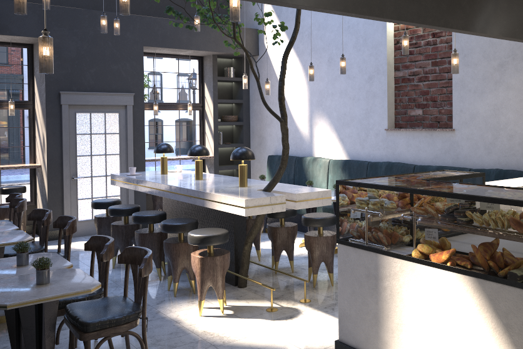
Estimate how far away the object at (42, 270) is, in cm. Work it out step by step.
Edge pixels: (42, 256), (42, 285)
True size ≈ 17.3 cm
Apparent size = 285 − 256 = 29 px
Focal length ≈ 550 px
Depth = focal length × true size ÷ apparent size = 550 × 17.3 ÷ 29 = 328.1 cm
